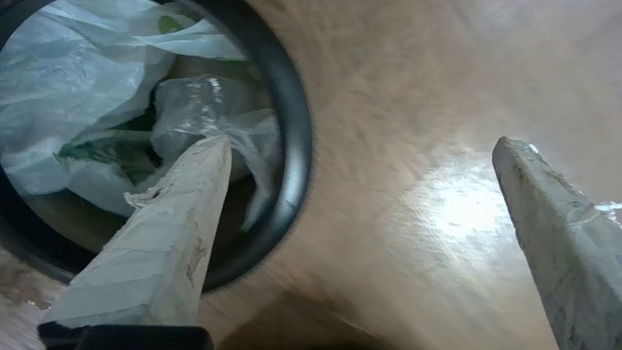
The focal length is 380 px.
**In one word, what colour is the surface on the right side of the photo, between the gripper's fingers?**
Brown

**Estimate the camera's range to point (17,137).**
24.2 centimetres.

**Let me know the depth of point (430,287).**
63.4 centimetres.

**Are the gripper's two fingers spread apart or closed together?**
The two fingers are spread wide apart.

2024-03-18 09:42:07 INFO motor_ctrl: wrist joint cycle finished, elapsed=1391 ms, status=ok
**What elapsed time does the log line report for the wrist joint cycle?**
1391 ms

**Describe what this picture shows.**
Two worn, pale gripper fingers reach over a shiny brown surface, with the left one over a round black container holding crumpled clear plastic and some green bits.

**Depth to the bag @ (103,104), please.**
26.8 centimetres.

